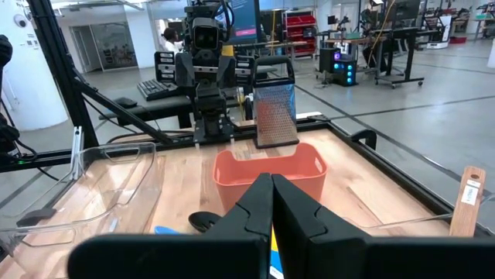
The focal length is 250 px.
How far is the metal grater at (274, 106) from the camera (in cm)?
69.1
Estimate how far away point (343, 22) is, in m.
4.702
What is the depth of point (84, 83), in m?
0.672
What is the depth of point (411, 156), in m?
2.266
